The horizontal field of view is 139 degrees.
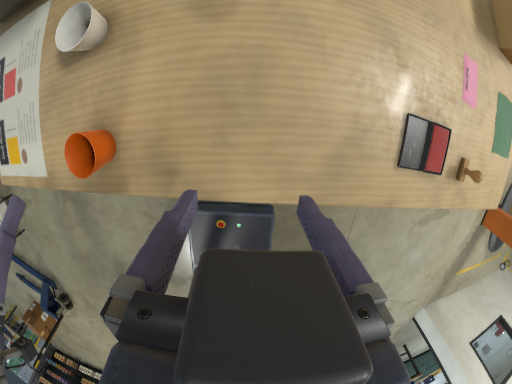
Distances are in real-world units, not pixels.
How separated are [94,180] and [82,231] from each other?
1.668m

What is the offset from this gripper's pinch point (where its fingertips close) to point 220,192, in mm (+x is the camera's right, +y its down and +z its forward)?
(-55, -7, 190)

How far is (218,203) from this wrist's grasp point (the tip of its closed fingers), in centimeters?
102.9

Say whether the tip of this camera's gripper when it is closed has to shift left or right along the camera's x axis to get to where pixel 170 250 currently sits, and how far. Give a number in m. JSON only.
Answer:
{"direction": "left", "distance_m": 0.036}

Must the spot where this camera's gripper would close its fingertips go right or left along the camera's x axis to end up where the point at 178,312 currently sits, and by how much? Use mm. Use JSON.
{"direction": "left", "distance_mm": 16}

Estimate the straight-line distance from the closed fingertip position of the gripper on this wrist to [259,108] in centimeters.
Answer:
19.5

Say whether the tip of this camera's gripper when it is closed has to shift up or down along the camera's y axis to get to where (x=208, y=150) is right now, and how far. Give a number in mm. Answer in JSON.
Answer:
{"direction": "up", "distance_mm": 75}

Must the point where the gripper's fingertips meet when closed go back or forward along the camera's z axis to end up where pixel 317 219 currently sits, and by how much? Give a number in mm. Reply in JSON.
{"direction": "back", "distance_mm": 36}

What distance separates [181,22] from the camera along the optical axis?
24.2cm

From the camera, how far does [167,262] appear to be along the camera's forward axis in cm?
9.2

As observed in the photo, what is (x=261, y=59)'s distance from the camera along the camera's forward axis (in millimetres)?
276

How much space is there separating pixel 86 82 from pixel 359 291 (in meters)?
0.465

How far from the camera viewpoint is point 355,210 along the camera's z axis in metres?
1.437

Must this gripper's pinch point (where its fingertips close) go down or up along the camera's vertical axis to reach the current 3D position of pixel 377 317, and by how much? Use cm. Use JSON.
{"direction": "down", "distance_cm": 3.2}

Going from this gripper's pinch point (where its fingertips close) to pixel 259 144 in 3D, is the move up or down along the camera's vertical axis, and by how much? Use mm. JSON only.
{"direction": "up", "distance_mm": 83}

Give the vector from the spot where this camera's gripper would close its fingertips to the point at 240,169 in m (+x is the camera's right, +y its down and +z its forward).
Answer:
(-0.019, -0.045, 0.176)

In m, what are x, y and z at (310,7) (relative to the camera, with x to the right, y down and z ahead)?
(0.087, -0.296, 0.240)

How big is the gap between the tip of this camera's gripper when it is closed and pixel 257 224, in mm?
979

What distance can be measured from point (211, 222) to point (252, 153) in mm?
846

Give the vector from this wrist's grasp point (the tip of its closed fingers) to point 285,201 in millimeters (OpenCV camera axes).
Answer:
(58, 9, 203)
